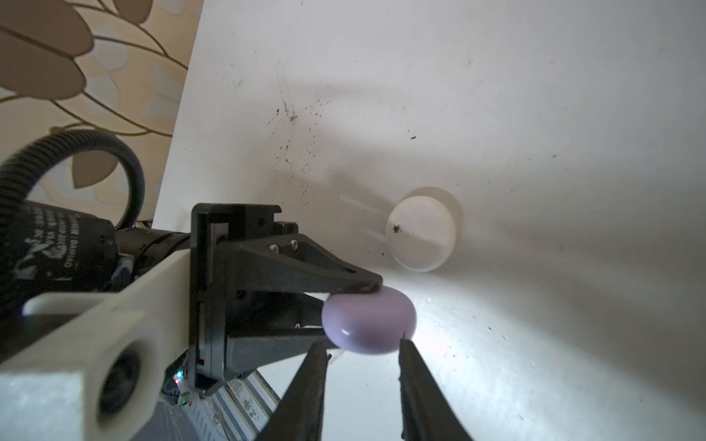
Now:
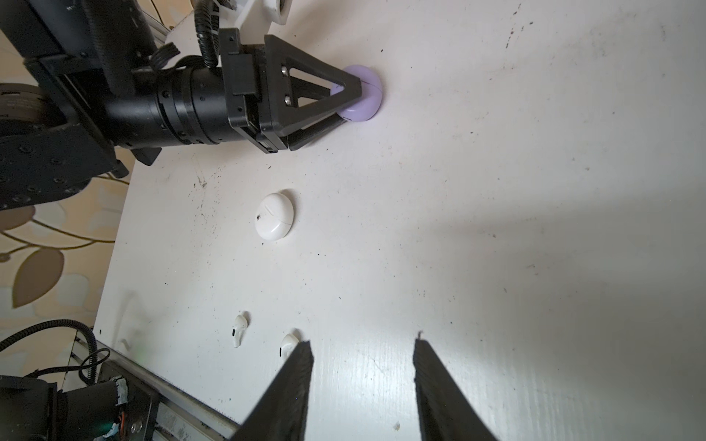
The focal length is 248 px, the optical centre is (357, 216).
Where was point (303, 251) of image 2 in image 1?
[461, 299]
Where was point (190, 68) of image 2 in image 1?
moved
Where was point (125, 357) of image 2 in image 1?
hidden
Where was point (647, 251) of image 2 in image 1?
out of view
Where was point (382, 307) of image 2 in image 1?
out of view
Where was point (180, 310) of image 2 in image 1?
hidden
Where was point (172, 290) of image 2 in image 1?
hidden
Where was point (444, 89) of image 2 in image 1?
out of view
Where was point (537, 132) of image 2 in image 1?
out of view
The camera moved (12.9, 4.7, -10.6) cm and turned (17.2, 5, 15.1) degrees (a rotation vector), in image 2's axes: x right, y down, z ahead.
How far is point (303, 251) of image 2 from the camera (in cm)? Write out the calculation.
In image 1: (461, 299)
Lens distortion: small
With the camera's turn undone = (461, 299) rotated by (-17.2, -5, -15.1) degrees = (479, 355)
Disparity in x = 479 − 303 = 176 px
Pixels from centre = 479 − 357 = 122 px
Depth = (focal length × move right − pixels from centre × move ahead) / disparity = (248 × 12.9 − 122 × (-10.6)) / 176 = (3199.2 − (-1293.2)) / 176 = 4492.4 / 176 = 25.5 cm
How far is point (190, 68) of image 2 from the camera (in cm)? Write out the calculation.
In image 1: it moved, so can't triangulate
Estimated depth ≈ 20.6 cm
